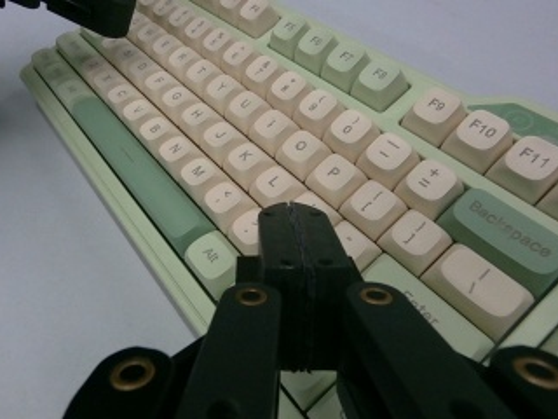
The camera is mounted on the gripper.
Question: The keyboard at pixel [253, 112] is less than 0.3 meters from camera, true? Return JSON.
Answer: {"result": true}

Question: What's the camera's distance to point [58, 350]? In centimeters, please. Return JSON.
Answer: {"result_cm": 15.7}

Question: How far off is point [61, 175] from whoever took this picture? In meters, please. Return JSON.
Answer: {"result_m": 0.212}

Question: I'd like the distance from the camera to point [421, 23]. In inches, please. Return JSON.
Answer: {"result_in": 9.2}

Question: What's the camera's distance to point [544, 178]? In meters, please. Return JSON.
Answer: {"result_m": 0.128}

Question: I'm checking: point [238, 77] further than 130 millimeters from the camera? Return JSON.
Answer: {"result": true}

